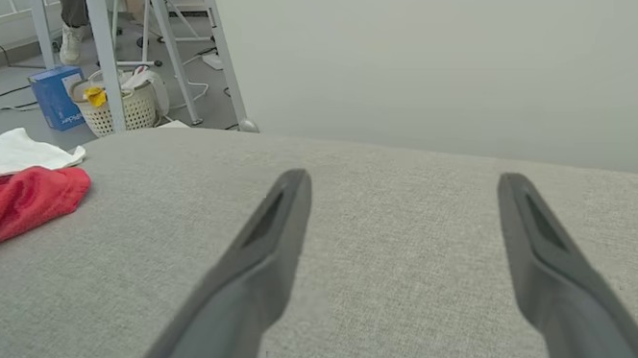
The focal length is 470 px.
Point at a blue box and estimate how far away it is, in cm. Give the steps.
Pixel: (54, 83)
Opposite edges: (52, 69), (71, 126)
Apparent size = √((71 − 52)² + (126 − 69)²) = 60 px
Real size ≈ 19.3 cm
Depth = focal length × real size ÷ apparent size = 470 × 19.3 ÷ 60 = 151.2 cm
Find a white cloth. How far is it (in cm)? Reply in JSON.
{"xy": [11, 152], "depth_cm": 46.3}
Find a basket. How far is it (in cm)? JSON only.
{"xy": [139, 102], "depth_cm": 141.7}
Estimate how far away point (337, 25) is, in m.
0.673
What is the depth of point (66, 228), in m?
0.382
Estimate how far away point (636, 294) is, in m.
0.257
